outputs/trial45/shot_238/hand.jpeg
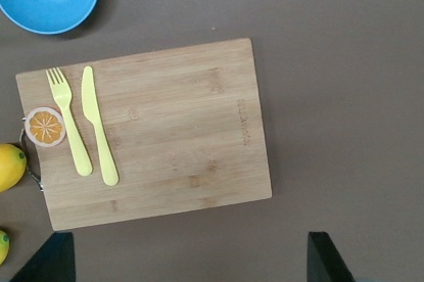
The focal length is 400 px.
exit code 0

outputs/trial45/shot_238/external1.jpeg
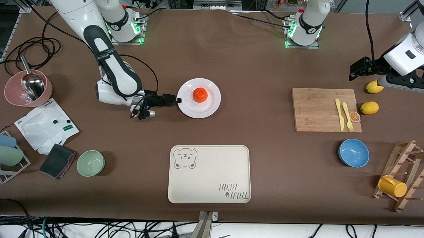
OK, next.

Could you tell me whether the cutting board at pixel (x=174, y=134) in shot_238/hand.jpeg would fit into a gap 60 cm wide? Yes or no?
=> Yes
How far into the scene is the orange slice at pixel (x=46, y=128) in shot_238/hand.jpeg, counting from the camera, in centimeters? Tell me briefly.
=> It's about 55.2 cm away.
